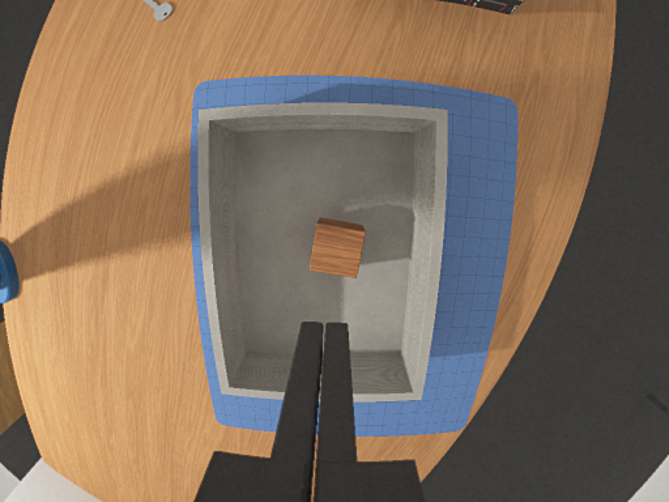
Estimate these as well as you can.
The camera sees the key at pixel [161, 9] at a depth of 217 millimetres.
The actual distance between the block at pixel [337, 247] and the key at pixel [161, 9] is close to 292 millimetres.
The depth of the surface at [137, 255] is 276 millimetres.
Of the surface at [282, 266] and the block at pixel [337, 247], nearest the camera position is the block at pixel [337, 247].
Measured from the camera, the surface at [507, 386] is 1239 millimetres away.
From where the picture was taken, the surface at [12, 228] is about 271 millimetres away.
